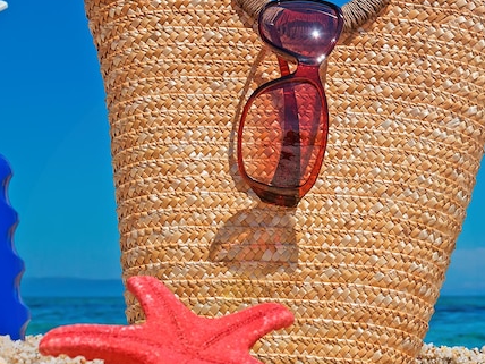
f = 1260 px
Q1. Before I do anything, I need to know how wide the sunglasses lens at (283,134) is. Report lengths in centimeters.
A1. 5.6 centimeters

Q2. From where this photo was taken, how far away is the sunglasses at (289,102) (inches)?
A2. 32.6 inches

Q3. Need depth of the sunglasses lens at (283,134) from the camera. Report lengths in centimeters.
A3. 83.0 centimeters

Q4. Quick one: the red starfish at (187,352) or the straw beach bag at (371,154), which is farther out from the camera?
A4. the straw beach bag

